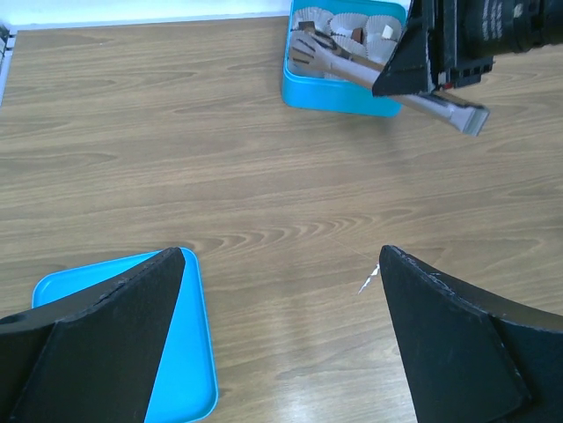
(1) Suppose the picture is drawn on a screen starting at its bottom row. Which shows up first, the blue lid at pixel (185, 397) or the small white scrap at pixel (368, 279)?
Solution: The blue lid.
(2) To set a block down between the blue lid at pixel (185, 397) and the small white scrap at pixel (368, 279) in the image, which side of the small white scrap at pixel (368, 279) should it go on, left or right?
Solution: Left.
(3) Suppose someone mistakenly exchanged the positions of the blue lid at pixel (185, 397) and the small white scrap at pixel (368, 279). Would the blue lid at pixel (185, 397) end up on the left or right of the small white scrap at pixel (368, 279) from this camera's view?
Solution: Right.
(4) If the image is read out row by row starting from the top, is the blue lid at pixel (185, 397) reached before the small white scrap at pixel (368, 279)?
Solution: No.
